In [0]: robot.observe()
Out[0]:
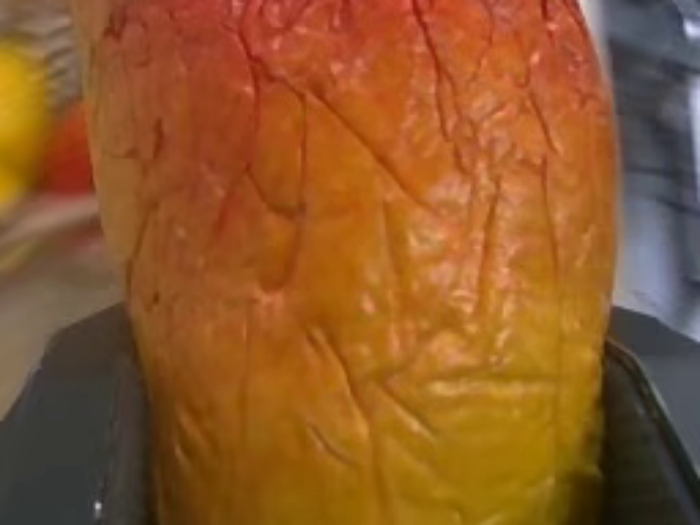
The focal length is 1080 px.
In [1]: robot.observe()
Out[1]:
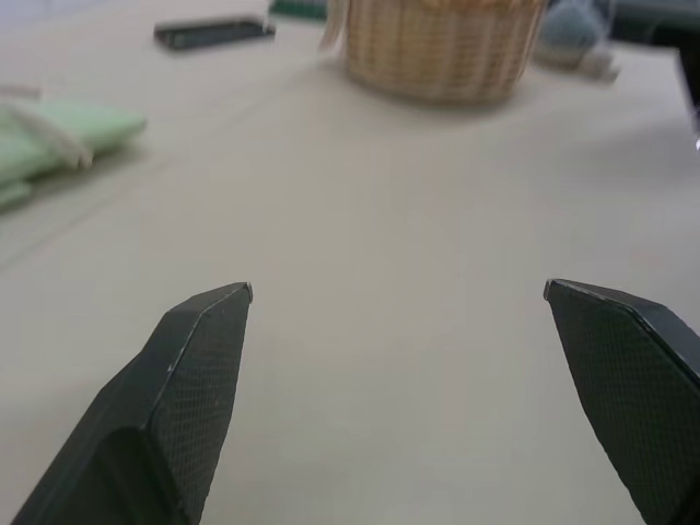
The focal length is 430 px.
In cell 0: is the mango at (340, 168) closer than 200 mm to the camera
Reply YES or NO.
YES

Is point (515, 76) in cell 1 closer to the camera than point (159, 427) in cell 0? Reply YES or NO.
NO

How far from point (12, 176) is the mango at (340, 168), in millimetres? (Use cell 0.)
263

